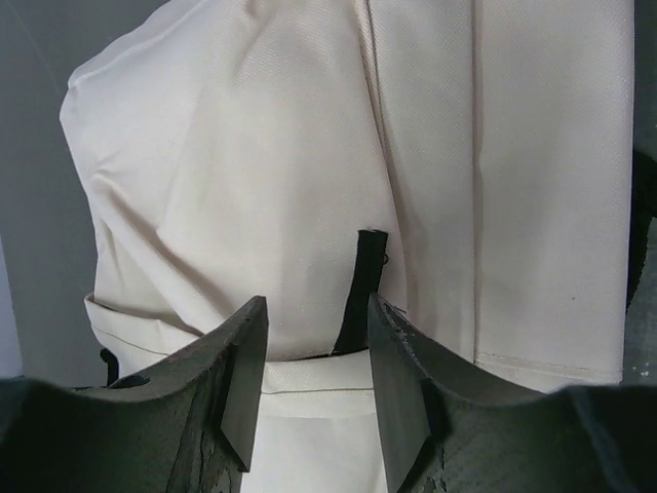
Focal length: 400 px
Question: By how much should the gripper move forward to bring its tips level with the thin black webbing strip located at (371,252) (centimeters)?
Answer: 1.5

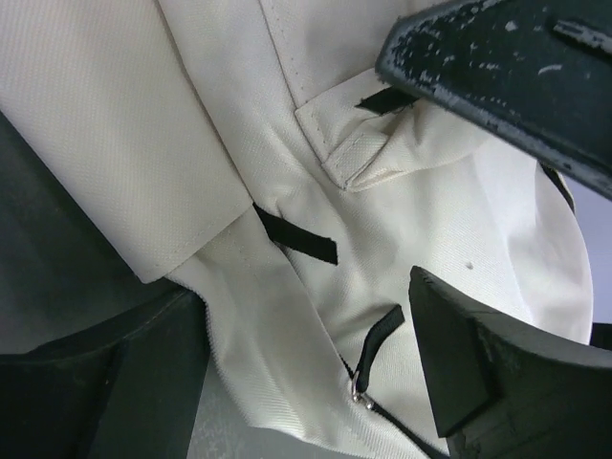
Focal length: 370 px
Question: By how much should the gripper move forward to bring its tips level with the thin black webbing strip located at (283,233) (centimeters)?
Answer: 1.2

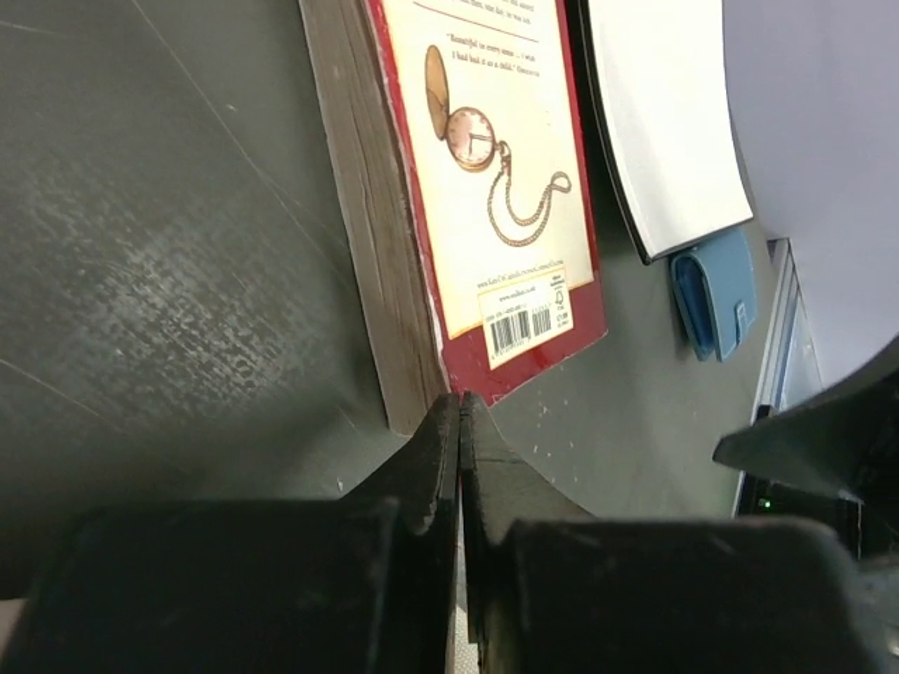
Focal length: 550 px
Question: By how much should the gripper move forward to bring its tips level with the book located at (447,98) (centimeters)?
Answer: 8.5

